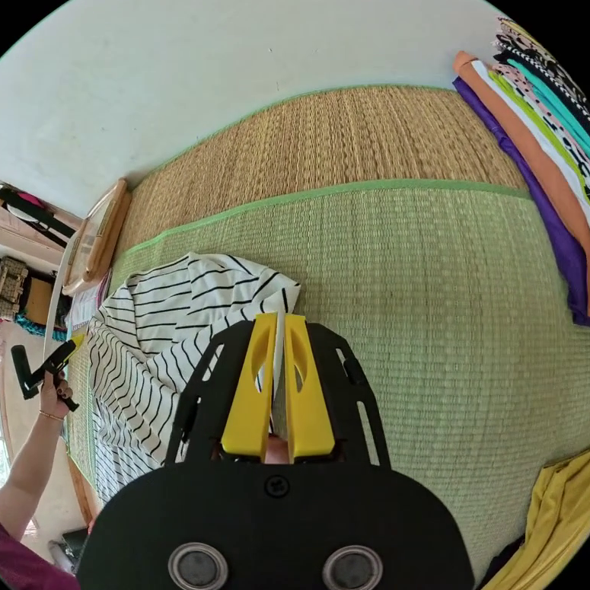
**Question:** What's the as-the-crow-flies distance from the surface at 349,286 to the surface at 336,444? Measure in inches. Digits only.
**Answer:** 7.1

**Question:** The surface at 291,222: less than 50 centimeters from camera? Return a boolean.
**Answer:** True

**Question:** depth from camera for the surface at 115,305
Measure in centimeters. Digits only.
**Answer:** 37.8

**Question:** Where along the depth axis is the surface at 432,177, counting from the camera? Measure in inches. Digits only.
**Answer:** 8.6

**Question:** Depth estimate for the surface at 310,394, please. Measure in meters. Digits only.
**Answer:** 0.071

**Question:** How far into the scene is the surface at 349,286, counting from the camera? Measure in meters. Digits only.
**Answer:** 0.224

